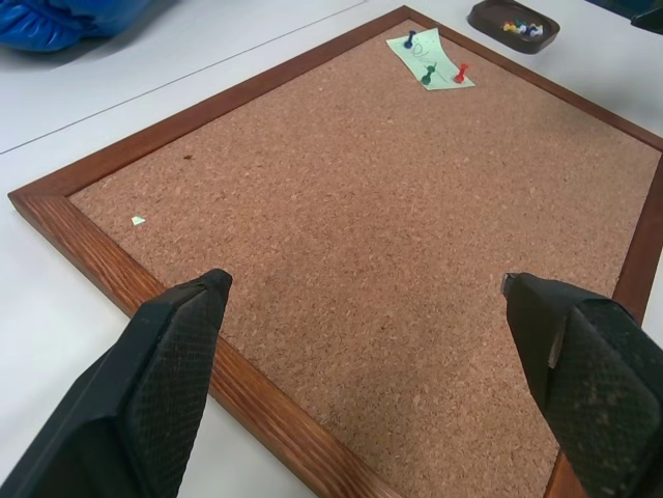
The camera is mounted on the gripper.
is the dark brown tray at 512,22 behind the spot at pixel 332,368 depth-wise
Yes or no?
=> Yes.
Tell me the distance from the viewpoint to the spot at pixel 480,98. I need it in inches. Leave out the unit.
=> 13.3
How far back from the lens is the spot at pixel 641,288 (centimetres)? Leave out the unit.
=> 23.6
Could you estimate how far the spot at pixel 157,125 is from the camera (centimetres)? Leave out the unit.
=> 25.5
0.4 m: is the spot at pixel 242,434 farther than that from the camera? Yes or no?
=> No.
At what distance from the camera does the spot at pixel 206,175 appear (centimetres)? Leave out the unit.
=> 23.5
